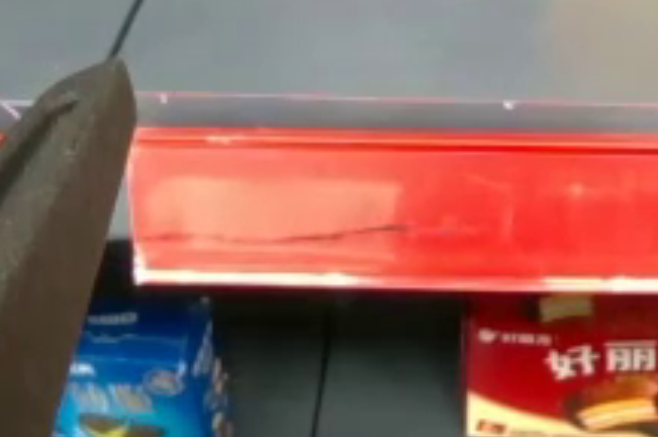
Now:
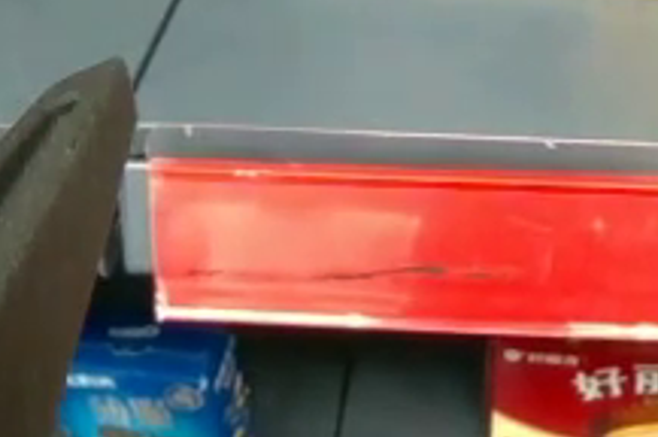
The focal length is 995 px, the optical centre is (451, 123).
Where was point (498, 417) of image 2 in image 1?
[474, 398]
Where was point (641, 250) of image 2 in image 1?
[597, 205]
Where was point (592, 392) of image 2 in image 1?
[565, 371]
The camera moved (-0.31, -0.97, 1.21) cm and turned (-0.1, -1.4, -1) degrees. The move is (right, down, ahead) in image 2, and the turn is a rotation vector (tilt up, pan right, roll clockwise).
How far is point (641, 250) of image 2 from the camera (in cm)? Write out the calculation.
In image 1: (597, 205)
Lens distortion: small
Corrected for the turn = (597, 205) rotated by (0.1, 1.4, 1) degrees = (620, 206)
Parallax in y = 206 - 250 = -44 px
Pixels from centre = 206 - 123 = 83 px
Depth = (focal length · move down - pixels from centre · move ahead) / parallax = (995 · (-0.97) - 83 · 1.21) / (-44) = (-965.15 - 100.43) / (-44) = -1065.58 / (-44) = 24.2 cm
